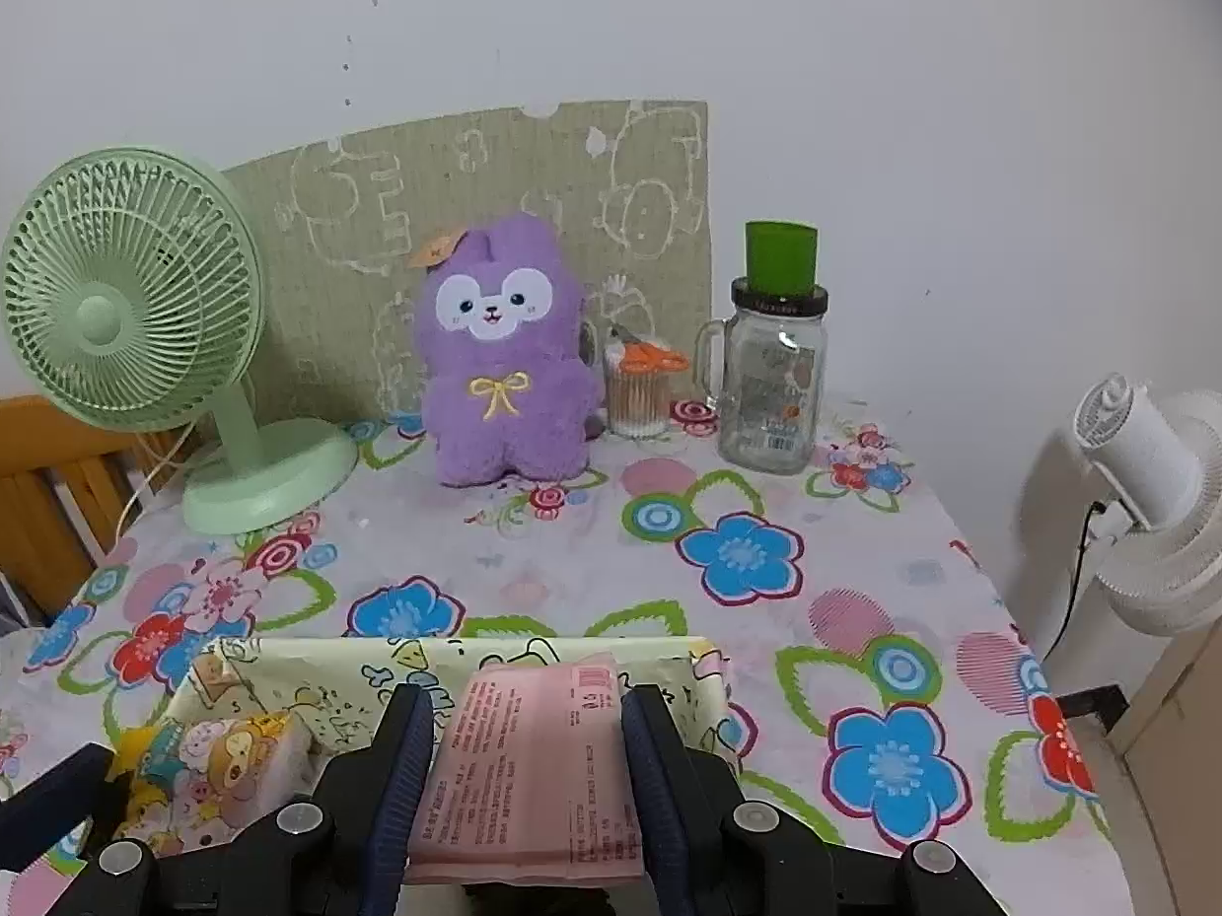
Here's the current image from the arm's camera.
Does a 25 cm opening suffice to grasp the purple plush toy across its width? Yes
Based on this photo, what's the distance between the table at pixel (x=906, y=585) and the purple plush toy at pixel (x=502, y=358)? Answer in a sentence. The estimated distance from the purple plush toy to the table is 31.9 cm.
how far away is the purple plush toy from the camera in this shot
Answer in a sentence. The scene depth at the purple plush toy is 42.8 cm.
distance from camera to the table? Answer in a sentence. From the viewpoint of this photo, the table is 32.8 cm away.
